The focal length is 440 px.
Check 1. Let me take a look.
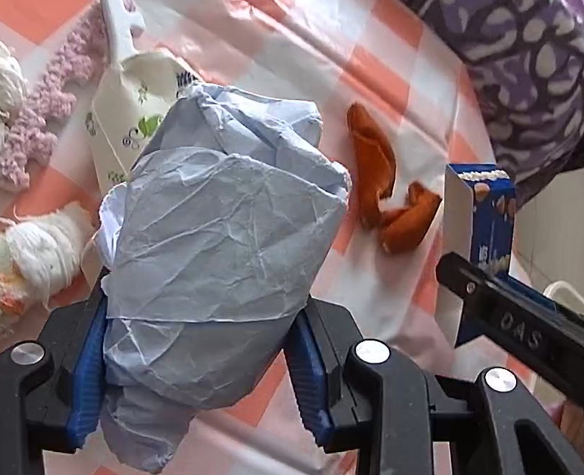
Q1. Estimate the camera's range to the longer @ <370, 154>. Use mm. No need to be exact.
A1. approximately 277 mm

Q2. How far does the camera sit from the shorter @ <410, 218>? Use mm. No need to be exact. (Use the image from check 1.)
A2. approximately 273 mm

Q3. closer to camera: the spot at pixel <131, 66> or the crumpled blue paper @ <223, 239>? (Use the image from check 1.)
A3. the crumpled blue paper @ <223, 239>

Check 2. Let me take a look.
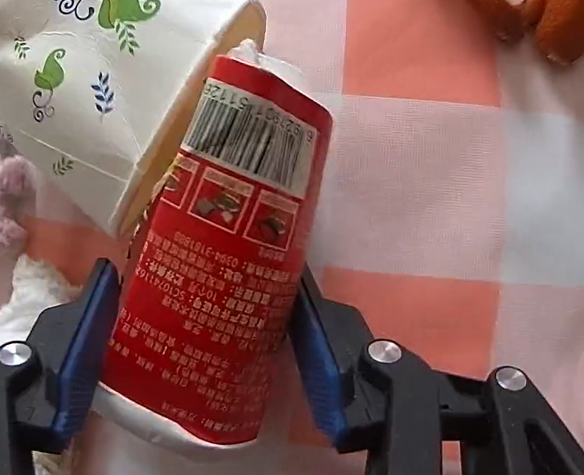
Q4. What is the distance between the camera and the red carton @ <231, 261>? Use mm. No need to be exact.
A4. approximately 90 mm

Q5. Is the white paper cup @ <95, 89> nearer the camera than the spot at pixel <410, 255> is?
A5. yes

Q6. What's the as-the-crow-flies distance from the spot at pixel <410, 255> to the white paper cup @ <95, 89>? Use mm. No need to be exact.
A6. approximately 101 mm

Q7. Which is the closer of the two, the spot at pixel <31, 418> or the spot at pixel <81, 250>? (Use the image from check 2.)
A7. the spot at pixel <31, 418>

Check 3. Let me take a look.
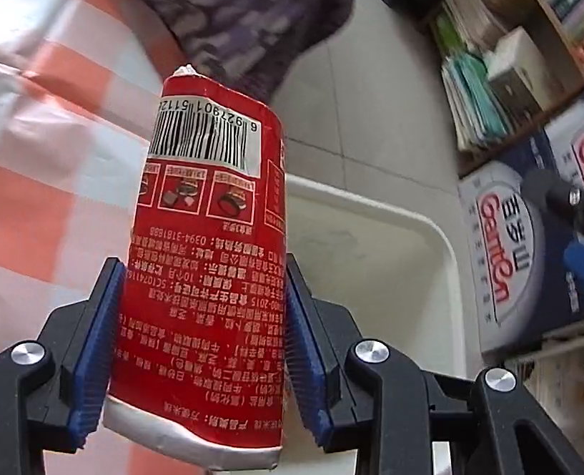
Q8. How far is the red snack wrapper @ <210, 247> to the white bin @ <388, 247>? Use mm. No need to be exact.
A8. approximately 323 mm

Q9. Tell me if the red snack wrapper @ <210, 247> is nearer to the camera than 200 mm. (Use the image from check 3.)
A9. yes

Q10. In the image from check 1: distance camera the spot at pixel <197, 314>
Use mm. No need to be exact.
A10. approximately 92 mm

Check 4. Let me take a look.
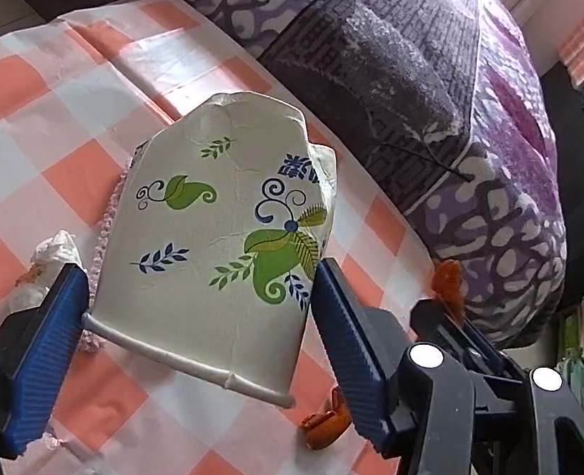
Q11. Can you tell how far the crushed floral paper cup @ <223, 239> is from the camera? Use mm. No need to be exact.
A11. approximately 110 mm

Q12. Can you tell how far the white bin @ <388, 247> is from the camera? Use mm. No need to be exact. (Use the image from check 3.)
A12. approximately 406 mm

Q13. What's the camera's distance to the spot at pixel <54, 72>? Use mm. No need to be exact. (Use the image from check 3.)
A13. approximately 243 mm

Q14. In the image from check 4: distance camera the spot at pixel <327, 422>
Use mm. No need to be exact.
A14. approximately 320 mm

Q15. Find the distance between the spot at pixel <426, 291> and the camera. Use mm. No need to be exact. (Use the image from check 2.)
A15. approximately 128 mm

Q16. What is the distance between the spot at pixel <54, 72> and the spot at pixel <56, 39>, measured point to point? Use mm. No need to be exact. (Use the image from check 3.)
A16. approximately 31 mm

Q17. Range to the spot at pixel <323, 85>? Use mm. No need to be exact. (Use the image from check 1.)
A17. approximately 291 mm

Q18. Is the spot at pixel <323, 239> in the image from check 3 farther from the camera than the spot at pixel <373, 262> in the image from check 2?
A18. yes

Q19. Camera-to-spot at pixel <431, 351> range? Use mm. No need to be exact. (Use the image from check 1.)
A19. approximately 274 mm

